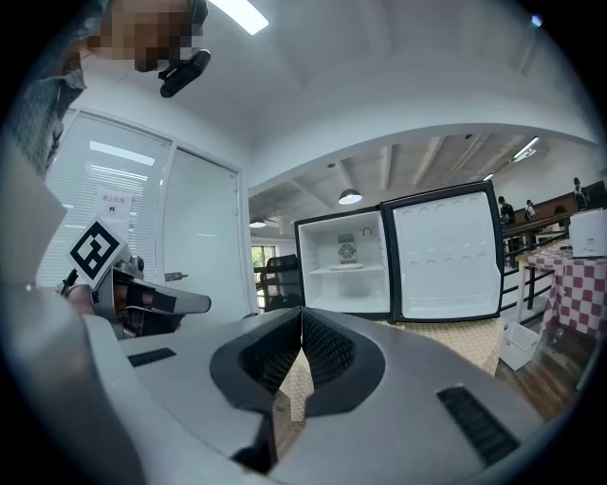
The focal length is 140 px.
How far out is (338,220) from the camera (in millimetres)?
618

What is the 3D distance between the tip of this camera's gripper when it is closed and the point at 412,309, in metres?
0.52

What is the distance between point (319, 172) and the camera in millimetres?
3829

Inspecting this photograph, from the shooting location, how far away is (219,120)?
5.058ft

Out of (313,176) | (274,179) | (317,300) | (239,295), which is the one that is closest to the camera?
(317,300)

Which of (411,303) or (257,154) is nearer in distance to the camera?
(411,303)

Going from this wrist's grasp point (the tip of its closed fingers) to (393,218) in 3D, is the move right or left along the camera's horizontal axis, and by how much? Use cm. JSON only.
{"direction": "right", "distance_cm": 32.9}

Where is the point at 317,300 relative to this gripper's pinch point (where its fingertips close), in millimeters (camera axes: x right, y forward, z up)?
(80, 627, -279)

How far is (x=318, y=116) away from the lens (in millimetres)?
1585

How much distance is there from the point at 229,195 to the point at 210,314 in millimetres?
1437

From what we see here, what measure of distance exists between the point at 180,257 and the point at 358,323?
1.56 metres

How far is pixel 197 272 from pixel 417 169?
5272mm

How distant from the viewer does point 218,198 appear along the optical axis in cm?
155.4

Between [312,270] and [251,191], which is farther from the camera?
[251,191]

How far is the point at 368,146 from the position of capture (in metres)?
1.35

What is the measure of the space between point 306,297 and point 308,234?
32.9cm

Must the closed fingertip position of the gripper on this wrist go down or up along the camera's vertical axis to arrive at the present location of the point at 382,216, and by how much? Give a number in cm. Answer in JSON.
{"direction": "up", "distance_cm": 14.1}

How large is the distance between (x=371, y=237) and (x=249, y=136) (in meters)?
2.58

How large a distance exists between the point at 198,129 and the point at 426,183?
576.9 centimetres

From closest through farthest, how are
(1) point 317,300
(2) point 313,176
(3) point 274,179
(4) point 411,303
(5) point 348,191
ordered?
(4) point 411,303, (1) point 317,300, (3) point 274,179, (5) point 348,191, (2) point 313,176

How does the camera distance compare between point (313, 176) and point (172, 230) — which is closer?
point (172, 230)

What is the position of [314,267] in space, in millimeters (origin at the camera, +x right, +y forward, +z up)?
(59, 778, -156)

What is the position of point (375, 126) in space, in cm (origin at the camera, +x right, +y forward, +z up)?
(78.0, 123.0, 123.7)

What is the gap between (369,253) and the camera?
0.73 metres

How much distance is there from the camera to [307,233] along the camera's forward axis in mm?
758

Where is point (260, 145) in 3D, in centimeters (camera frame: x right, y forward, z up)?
(-70.6, 203.9, 153.3)

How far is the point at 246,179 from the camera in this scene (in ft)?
6.36
